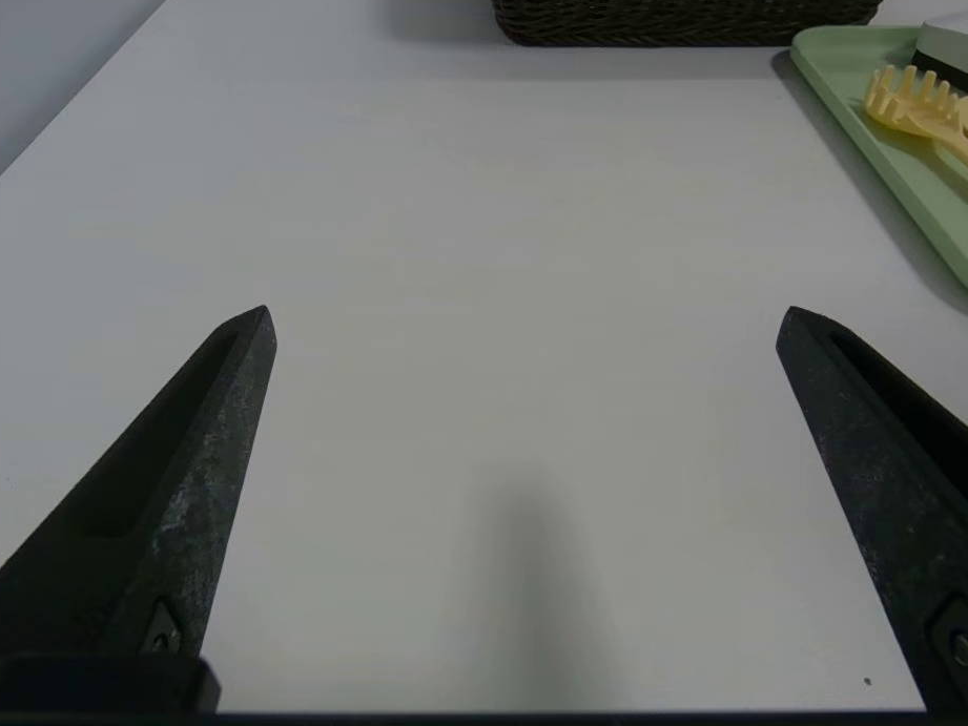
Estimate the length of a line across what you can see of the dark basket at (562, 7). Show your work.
Real span ≈ 23.6 cm
Edges: (495, 7), (877, 7)
Apparent span = 877 − 495 = 382 px
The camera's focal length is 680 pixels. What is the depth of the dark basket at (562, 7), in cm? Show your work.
Distance from the camera = focal length × real span ÷ apparent span = 680 × 23.6 ÷ 382 = 42.0 cm
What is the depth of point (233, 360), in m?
0.10
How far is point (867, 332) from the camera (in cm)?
25.0
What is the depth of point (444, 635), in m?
0.18
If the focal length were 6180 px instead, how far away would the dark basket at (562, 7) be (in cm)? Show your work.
Distance from the camera = focal length × real span ÷ apparent span = 6180 × 23.6 ÷ 382 = 381.8 cm
